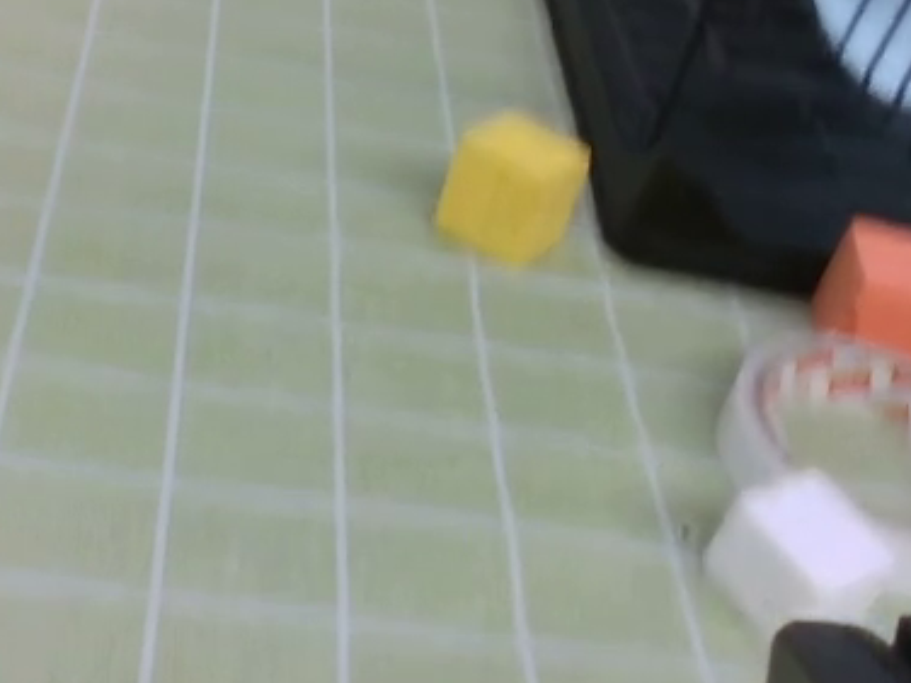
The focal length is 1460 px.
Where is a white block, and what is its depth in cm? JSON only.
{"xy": [793, 555], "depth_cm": 38.6}
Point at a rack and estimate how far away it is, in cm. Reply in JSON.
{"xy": [740, 144], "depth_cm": 59.8}
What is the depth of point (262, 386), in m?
0.44
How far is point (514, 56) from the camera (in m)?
0.68
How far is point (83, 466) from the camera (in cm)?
39.9
